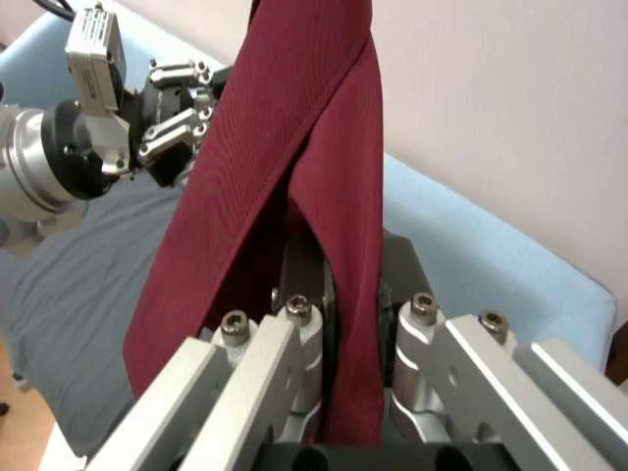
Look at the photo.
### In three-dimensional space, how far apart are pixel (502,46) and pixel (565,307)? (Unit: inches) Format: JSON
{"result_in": 15}

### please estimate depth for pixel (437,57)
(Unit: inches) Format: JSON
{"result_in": 25}

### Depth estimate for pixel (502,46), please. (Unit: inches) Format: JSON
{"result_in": 23}

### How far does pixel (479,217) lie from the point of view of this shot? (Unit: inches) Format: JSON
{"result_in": 27}

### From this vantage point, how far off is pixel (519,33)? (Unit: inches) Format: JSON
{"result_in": 22}

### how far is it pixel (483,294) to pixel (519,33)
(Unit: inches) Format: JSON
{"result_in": 14}

